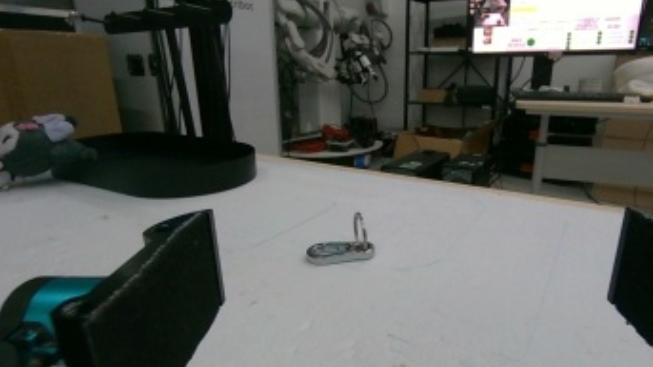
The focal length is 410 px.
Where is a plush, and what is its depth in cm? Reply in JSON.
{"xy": [33, 145], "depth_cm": 43.5}
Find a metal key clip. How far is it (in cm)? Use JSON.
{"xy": [324, 251], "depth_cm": 29.3}
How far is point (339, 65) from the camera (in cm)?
298.4
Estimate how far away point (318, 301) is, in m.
0.242
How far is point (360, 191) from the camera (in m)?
0.443
